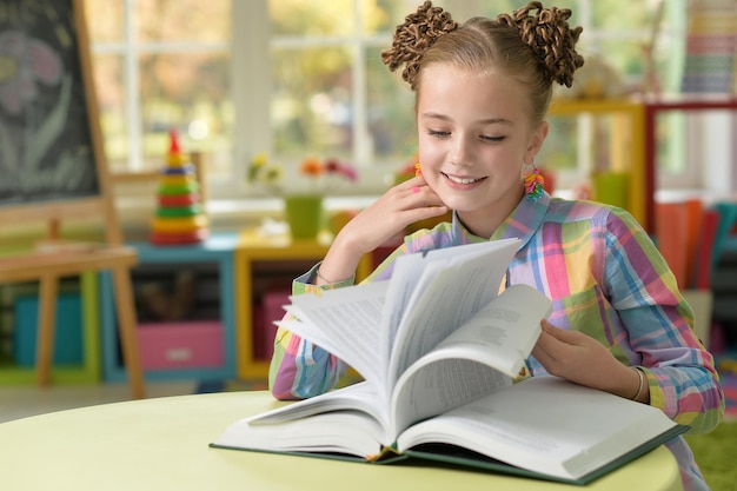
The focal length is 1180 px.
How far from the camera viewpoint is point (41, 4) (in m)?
3.36

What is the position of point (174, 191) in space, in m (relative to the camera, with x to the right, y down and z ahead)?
(-0.60, -0.17, 3.68)

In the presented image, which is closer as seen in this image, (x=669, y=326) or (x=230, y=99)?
(x=669, y=326)

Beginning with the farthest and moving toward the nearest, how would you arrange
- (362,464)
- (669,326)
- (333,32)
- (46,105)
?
(333,32), (46,105), (669,326), (362,464)

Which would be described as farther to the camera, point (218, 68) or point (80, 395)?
point (218, 68)

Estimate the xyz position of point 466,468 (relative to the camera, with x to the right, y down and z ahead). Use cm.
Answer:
(8, 19, 99)

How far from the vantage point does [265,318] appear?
363 centimetres

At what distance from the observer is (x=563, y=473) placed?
925mm

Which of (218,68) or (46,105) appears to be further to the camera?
(218,68)

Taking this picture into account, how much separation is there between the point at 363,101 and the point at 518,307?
3.16 m

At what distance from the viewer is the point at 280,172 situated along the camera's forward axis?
12.2 feet

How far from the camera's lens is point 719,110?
370cm

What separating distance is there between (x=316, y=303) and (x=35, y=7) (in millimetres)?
2565

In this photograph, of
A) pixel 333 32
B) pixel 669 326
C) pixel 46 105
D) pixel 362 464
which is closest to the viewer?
pixel 362 464

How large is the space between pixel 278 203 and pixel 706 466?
6.60 ft

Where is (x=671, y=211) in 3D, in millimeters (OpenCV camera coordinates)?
(898, -101, 3498)

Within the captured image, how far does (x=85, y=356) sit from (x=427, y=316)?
2844mm

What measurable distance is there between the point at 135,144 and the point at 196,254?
0.73 m

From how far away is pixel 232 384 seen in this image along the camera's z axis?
353 cm

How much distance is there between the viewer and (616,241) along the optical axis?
4.16 ft

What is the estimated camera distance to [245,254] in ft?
11.7

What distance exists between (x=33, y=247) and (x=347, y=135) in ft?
3.79

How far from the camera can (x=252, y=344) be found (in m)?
3.67
